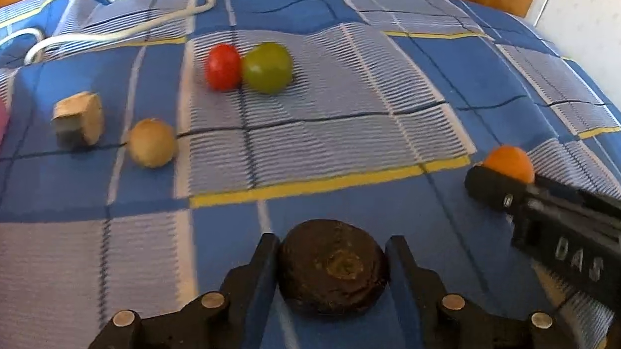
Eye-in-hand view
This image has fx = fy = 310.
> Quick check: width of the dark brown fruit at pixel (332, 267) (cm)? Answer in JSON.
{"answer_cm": 4.0}
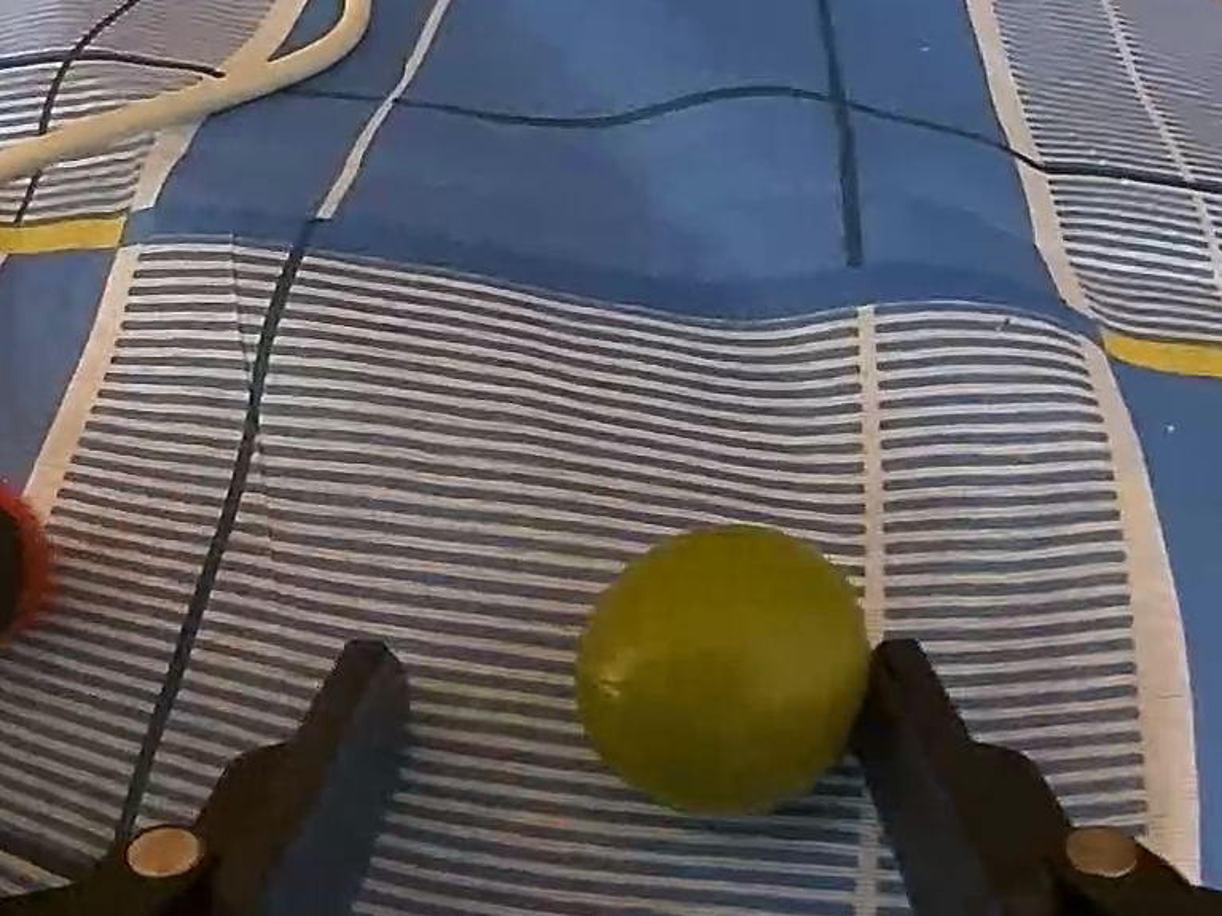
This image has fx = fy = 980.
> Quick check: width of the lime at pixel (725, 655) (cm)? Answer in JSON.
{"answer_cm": 3.3}
